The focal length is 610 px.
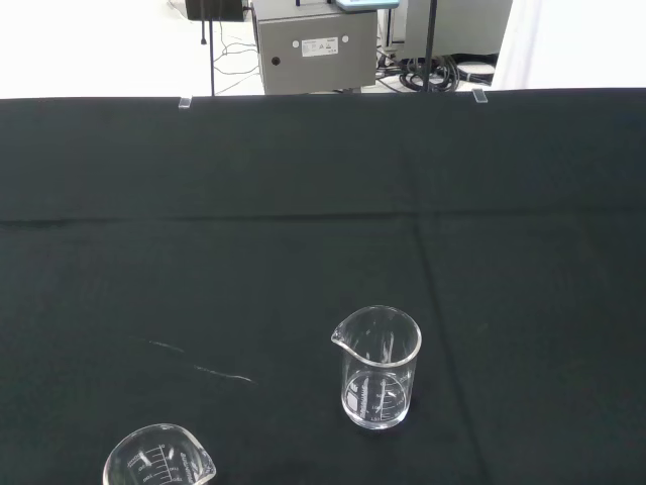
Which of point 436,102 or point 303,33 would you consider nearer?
point 436,102

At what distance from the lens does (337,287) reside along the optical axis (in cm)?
70.9

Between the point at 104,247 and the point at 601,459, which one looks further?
the point at 104,247

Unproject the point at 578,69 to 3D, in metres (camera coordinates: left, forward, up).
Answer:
(-0.755, 1.858, 0.521)

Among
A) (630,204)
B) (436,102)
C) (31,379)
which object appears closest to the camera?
(31,379)

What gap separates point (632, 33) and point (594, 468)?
144.4 cm

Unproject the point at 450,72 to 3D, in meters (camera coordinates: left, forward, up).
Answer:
(-0.541, 2.686, 0.743)

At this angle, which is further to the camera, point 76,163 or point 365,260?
point 76,163

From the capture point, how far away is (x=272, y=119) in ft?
3.294

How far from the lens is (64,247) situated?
0.760 m

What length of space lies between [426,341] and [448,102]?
540mm

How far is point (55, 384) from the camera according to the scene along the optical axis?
0.606m

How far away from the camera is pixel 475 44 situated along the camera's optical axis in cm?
265.1

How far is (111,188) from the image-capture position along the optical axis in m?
0.855

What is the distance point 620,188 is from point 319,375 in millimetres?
526

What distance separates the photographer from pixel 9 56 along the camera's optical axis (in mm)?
2795

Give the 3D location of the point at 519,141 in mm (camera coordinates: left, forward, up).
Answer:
(-298, 956, 157)

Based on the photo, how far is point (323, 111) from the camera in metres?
1.025

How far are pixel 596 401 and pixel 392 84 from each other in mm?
2212

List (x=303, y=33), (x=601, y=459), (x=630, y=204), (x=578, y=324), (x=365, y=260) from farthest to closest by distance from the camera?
(x=303, y=33)
(x=630, y=204)
(x=365, y=260)
(x=578, y=324)
(x=601, y=459)

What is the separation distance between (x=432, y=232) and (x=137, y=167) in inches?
17.08

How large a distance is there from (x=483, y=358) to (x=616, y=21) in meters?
1.418

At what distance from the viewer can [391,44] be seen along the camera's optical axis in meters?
2.659
